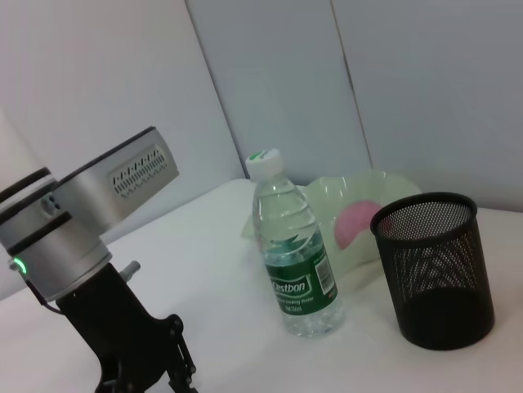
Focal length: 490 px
Input: Would a sleeve tailored to the white cap at (x=264, y=164) be too loose on the bottle at (x=289, y=241)?
Output: no
Input: Would placing the bottle at (x=289, y=241) require more free space than placing the white cap at (x=264, y=164)?
Output: yes
